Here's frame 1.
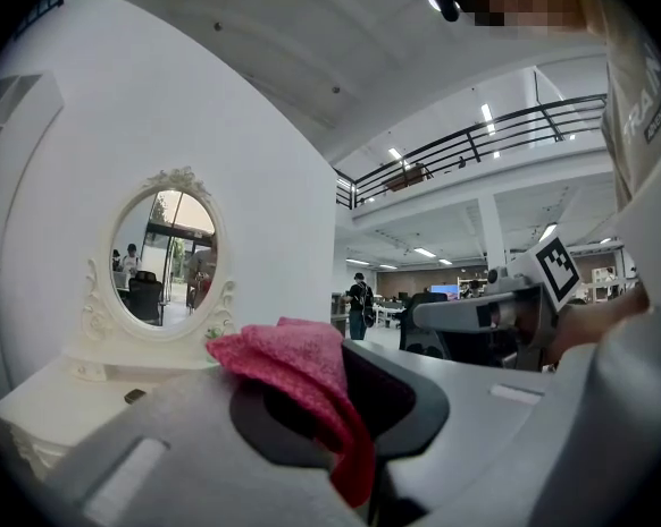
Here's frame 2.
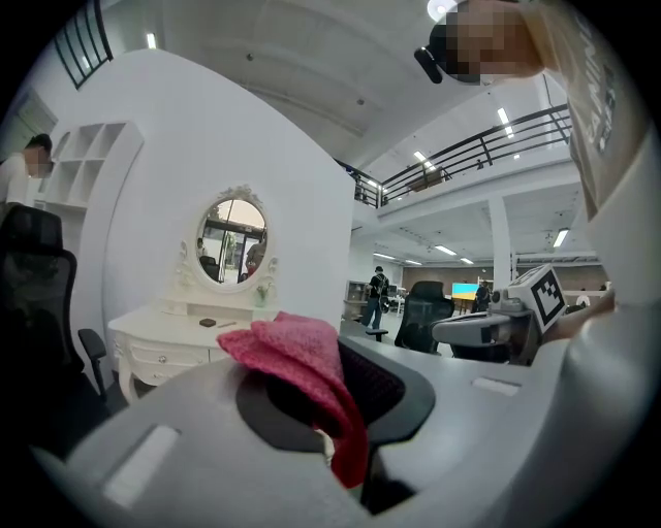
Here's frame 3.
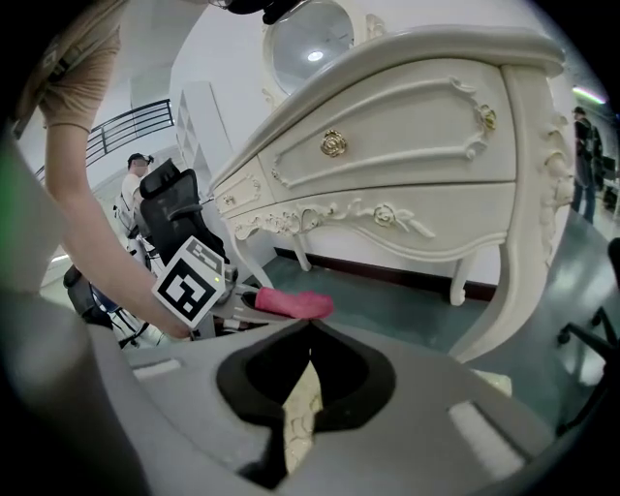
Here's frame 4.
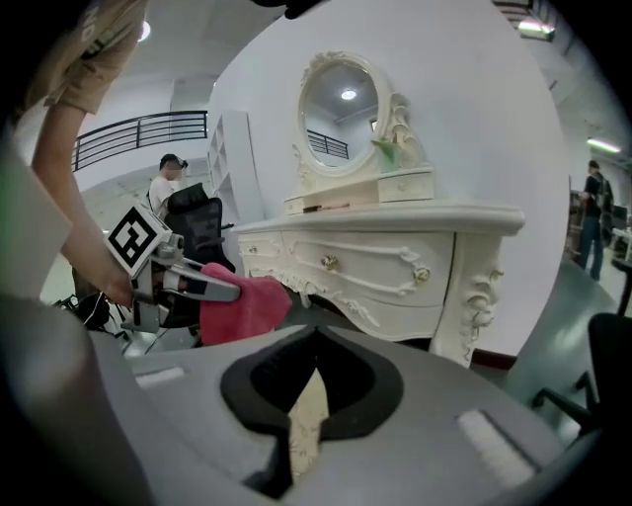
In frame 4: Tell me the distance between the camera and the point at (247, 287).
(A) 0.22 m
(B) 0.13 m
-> A
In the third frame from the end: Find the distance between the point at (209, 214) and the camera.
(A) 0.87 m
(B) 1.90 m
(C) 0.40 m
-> A
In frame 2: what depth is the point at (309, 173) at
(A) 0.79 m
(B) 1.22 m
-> B
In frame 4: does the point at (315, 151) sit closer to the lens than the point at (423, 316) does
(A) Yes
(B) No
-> B
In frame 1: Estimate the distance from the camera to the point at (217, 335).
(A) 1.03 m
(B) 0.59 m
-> B
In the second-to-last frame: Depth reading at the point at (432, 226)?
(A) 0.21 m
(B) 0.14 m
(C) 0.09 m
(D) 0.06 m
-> B
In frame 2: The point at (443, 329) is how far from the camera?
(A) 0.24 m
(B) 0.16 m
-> B
